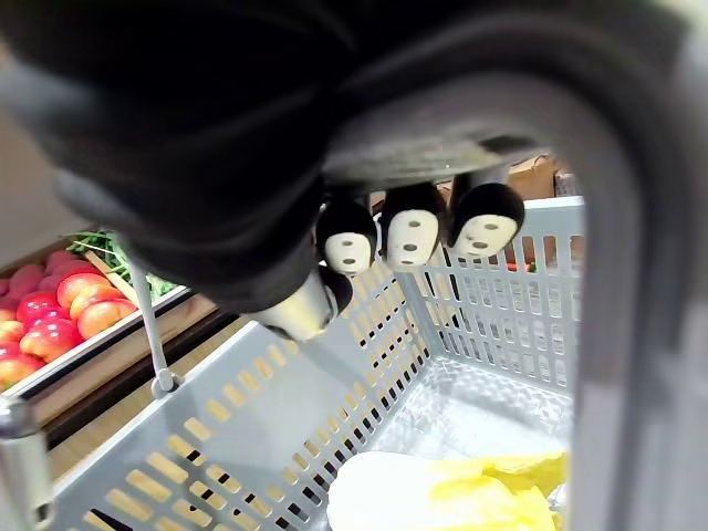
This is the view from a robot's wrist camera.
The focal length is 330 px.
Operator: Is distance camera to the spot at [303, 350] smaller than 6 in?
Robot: no
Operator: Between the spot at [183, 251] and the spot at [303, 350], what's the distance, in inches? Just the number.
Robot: 9.2
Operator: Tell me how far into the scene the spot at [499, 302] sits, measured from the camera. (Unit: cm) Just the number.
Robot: 28.3
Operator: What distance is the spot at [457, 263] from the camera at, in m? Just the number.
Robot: 0.297
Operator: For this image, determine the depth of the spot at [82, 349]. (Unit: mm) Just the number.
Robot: 464
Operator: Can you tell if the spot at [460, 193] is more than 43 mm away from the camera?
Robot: yes
